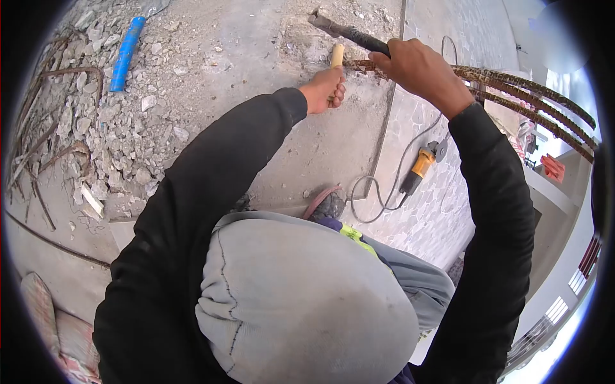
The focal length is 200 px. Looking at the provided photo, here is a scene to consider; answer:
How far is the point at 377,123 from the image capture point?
0.572m

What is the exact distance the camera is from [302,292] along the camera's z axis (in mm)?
79

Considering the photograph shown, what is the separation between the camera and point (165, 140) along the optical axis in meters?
0.323

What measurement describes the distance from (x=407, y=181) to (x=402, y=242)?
47.0 centimetres

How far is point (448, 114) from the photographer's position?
17.6 centimetres

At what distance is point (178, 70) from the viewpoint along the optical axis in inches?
10.87

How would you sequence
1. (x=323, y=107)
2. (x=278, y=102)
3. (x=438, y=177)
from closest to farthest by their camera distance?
(x=278, y=102) < (x=323, y=107) < (x=438, y=177)

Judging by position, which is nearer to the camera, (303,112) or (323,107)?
(303,112)

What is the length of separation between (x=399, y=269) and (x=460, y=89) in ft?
1.100

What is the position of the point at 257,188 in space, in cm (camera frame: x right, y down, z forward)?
(-12.3, -1.1, 49.9)

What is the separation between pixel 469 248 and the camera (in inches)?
8.02

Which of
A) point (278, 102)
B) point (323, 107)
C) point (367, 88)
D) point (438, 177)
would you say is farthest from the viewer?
point (438, 177)

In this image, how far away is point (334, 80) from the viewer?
0.347 m

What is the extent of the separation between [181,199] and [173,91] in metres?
0.298

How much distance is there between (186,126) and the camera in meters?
0.343

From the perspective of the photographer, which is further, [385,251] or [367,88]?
[367,88]

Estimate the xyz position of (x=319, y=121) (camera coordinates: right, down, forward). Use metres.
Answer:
(0.036, -0.186, 0.496)

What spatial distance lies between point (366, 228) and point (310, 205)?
328 millimetres

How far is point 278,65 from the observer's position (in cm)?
37.5

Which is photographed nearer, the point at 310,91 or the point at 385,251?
the point at 310,91

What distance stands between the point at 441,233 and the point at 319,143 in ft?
5.661

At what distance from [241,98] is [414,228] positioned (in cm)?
111.2

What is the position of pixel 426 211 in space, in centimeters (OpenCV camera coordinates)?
(72.9, 11.2, 103.5)
